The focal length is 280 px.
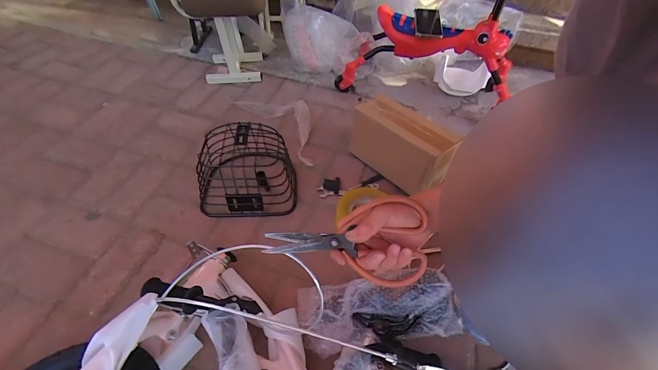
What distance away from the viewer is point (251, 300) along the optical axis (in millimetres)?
500

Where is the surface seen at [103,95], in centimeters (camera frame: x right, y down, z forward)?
(-73.5, -29.0, 91.9)

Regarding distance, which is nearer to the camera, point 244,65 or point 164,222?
point 164,222

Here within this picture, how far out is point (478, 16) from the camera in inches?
41.23

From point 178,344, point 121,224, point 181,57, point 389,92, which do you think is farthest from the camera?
point 181,57

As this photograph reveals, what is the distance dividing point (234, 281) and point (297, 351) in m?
0.174

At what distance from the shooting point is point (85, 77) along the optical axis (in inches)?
38.92

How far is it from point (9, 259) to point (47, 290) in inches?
4.93

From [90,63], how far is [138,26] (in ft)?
0.854

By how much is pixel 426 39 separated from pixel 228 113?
0.644m

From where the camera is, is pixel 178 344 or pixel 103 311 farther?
pixel 103 311

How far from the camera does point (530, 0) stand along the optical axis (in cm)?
112.8

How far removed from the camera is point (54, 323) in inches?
21.09

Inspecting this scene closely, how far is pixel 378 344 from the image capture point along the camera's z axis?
0.470 metres

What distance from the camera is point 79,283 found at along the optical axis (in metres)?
0.587

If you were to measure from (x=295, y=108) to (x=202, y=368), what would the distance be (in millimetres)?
730

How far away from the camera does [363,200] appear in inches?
27.55

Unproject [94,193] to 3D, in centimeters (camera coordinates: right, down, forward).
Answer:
(-59.7, 2.1, 71.8)

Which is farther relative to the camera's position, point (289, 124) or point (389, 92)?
point (389, 92)

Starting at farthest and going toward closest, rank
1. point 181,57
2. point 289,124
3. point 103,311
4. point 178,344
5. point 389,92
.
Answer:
point 181,57 > point 389,92 > point 289,124 > point 103,311 > point 178,344

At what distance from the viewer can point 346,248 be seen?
35.4cm

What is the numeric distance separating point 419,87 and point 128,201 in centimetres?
98.0

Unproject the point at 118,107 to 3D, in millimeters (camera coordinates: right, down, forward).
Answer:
(-674, -249, 904)
